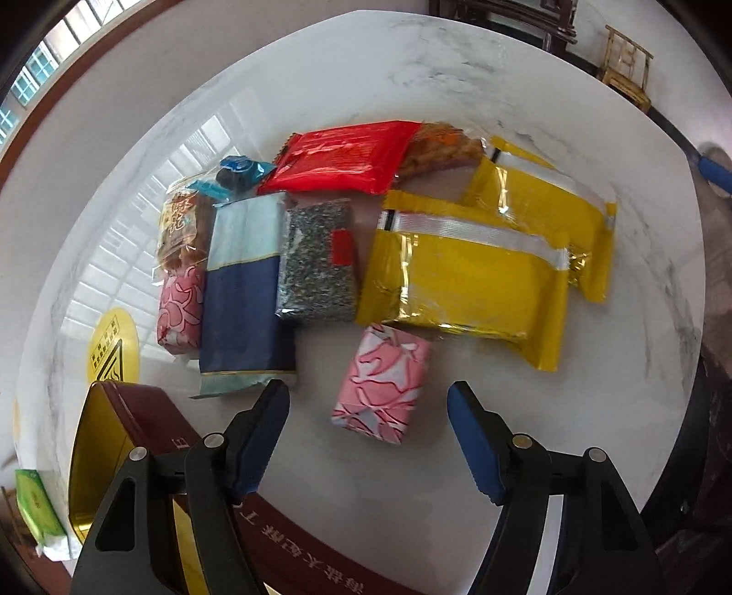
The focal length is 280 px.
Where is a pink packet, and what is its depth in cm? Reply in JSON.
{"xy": [382, 382], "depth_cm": 10.8}
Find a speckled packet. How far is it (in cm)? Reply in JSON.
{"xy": [318, 265], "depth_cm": 12.4}
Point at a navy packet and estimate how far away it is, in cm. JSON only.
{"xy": [243, 311], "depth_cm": 13.3}
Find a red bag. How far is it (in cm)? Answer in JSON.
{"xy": [343, 158], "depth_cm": 14.0}
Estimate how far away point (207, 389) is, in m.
0.125
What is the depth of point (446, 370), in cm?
13.0
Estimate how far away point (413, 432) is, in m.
0.123
